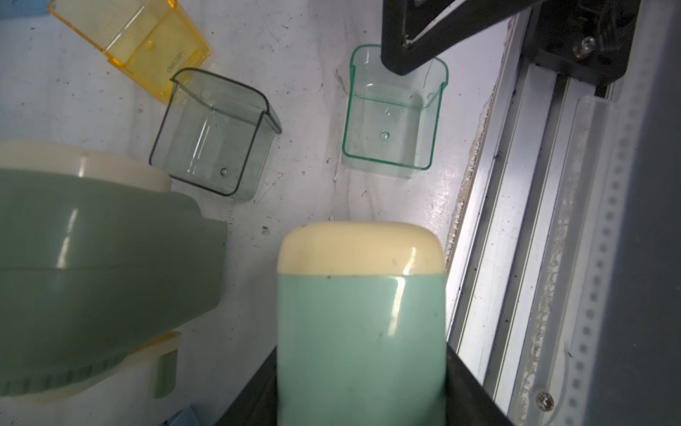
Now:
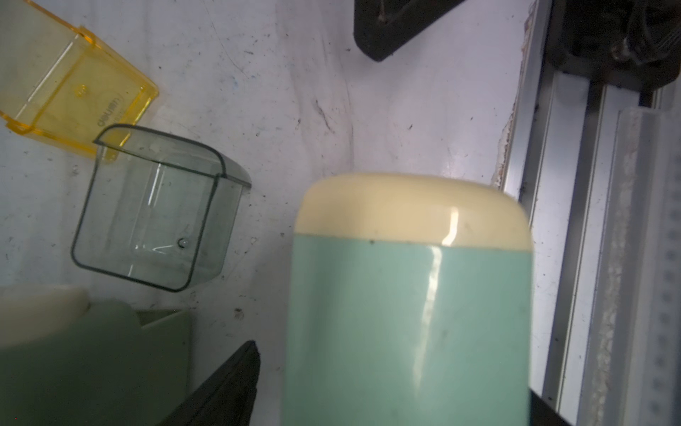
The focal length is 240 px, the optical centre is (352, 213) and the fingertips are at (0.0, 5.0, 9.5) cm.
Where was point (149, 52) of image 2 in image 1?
[204, 19]
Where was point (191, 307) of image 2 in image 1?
[228, 222]
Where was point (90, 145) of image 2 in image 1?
[159, 87]
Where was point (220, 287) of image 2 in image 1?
[251, 209]
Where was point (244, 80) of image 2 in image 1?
[279, 48]
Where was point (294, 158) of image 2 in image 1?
[316, 114]
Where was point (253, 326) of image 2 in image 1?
[276, 241]
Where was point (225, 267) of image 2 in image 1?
[256, 194]
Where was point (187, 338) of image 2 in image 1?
[226, 242]
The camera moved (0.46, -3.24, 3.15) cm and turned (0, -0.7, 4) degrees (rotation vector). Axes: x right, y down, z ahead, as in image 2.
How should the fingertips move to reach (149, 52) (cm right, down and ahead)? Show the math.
Match in image 1: (204, 19)
Lens distortion: small
With the camera's turn undone = (204, 19) rotated by (0, 0.7, -4) degrees = (195, 31)
Disparity in x = 195 - 149 = 46 px
Pixels from centre = 195 - 352 = -157 px
Depth = (focal length * move right - pixels from centre * move ahead) / disparity = (240 * 0.46 - (-157) * 3.15) / 46 = (110.4 - (-494.55)) / 46 = 604.95 / 46 = 13.2 cm
Right of the camera ~ -11.3 cm
Down from the camera ~ -8.4 cm
From the fingertips = (right, down, depth) - fingertips = (-11.3, -8.4, 13.2) - (0.0, 5.0, 9.5) = (-11.3, -13.4, 3.7) cm
Between the fingers? no
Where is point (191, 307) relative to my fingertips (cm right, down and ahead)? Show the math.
Match in image 1: (228, 222)
Lens distortion: small
With the camera's turn undone = (228, 222) rotated by (0, 0.7, -4) degrees = (233, 230)
Disparity in y = 230 - 307 = -77 px
Pixels from centre = 230 - 213 = 17 px
Depth = (focal length * move down - pixels from centre * move ahead) / disparity = (240 * (-3.24) - 17 * 3.15) / (-77) = (-777.6 - 53.55) / (-77) = -831.15 / (-77) = 10.8 cm
Right of the camera ~ -7.3 cm
Down from the camera ~ 4.0 cm
From the fingertips = (right, down, depth) - fingertips = (-7.3, 4.0, 10.8) - (0.0, 5.0, 9.5) = (-7.3, -1.0, 1.3) cm
Between the fingers? no
